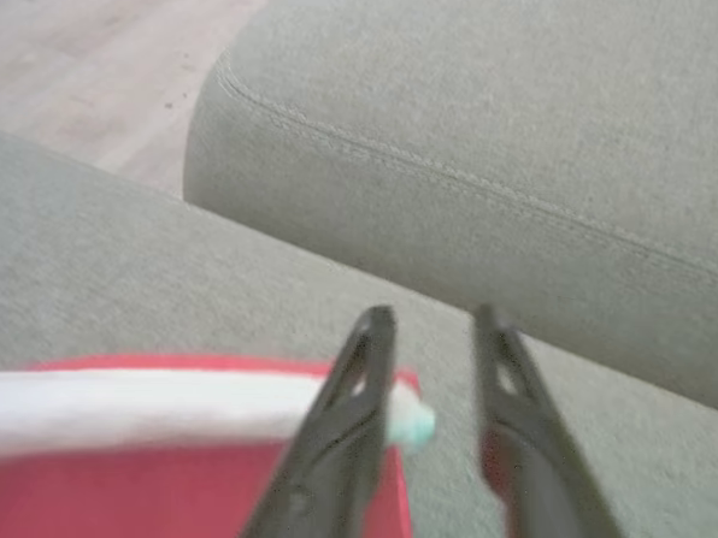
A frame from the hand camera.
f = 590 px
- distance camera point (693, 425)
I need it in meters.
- 0.189 meters or so.
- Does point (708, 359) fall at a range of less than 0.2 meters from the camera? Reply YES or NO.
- NO
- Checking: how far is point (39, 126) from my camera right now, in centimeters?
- Around 84.5 centimeters.
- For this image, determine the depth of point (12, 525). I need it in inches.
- 5.5 inches from the camera.
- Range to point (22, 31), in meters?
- It's 0.997 meters away.
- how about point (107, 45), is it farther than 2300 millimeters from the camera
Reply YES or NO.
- NO
